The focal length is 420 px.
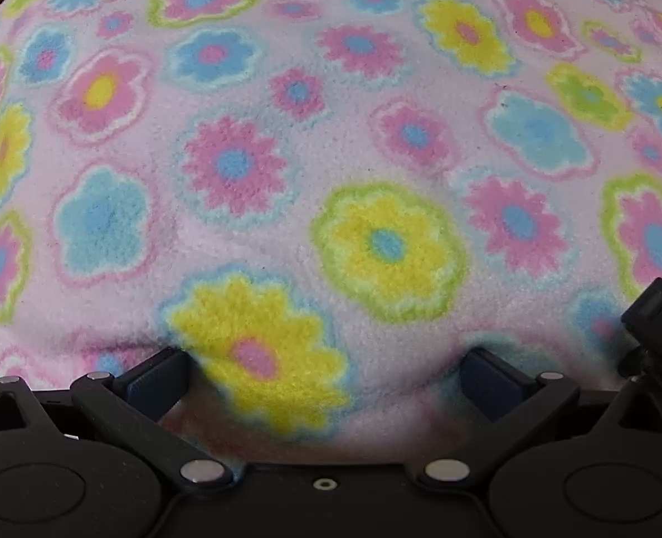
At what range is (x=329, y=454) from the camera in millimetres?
127

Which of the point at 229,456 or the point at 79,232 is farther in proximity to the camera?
the point at 79,232

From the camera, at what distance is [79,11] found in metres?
0.20

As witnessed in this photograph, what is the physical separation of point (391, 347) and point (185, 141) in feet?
0.38

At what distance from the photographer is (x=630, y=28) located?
8.52 inches

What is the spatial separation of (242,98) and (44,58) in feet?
0.49

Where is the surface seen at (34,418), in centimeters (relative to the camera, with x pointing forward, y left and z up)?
(6.7, 6.2, -3.2)

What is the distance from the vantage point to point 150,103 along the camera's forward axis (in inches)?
6.69

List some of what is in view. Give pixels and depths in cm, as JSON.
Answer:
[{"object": "blanket", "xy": [323, 110], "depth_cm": 16.9}]

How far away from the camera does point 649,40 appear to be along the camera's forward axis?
0.693ft

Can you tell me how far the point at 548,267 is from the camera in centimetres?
15.1

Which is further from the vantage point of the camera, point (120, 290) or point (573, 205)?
point (573, 205)

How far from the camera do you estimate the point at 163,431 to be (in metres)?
0.07

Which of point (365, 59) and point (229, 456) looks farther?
point (365, 59)

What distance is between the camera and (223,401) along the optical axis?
13.0 centimetres

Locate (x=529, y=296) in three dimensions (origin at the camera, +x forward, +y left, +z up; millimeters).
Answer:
(147, -76, -11)

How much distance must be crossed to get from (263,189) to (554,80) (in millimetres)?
172

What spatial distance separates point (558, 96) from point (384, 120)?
10.5 centimetres
